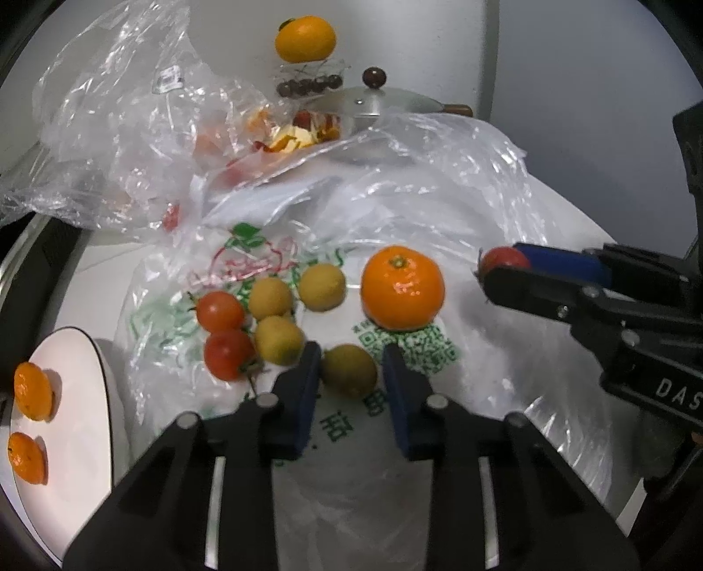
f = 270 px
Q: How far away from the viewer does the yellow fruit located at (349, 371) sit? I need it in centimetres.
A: 11.1 cm.
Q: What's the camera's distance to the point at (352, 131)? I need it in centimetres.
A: 25.2 cm.
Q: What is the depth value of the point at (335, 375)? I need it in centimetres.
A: 11.2 cm.
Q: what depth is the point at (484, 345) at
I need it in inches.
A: 5.4 in.
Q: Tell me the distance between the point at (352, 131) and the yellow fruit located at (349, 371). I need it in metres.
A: 0.243 m.
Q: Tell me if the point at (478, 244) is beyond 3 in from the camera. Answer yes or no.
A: Yes.
